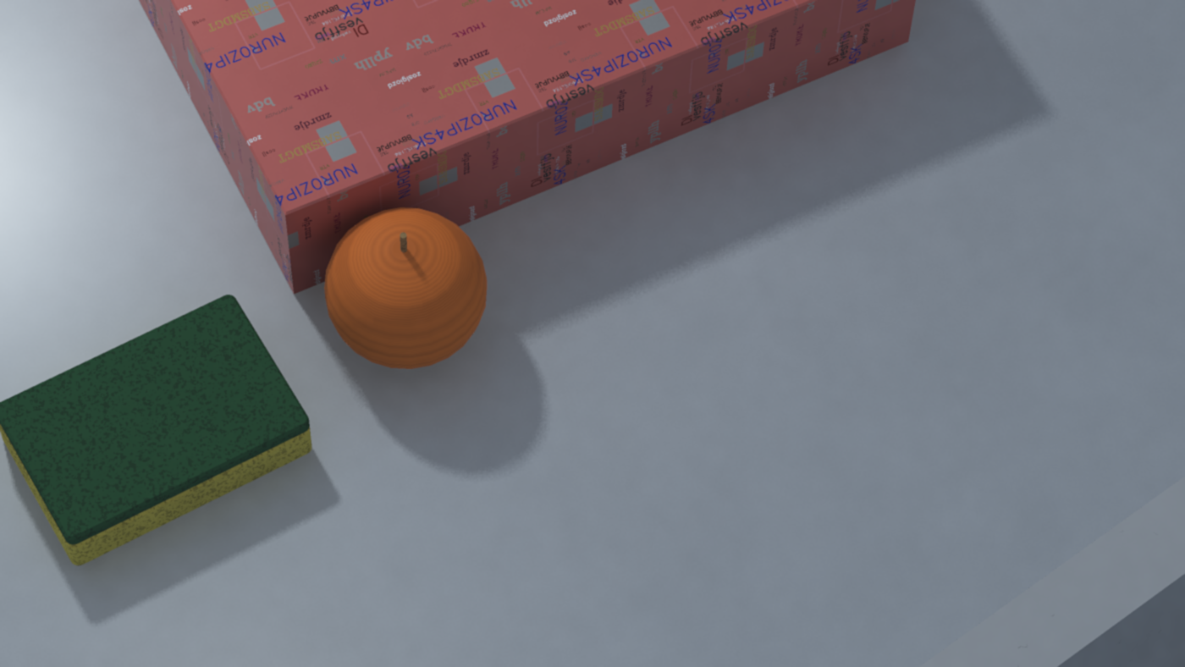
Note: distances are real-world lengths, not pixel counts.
Input: What is the distance between the spot at pixel (321, 143) and the spot at pixel (244, 419), measured point to point?
Output: 0.4 feet
Input: Check whether the distance from the camera to the sponge at (154, 429) exceeds 2 feet. Yes or no?
Output: yes
Input: Camera-to-spot at pixel (1099, 11) range?
Output: 4.5 feet
Input: The spot at pixel (141, 193) is how far from the camera?
Output: 4.4 feet
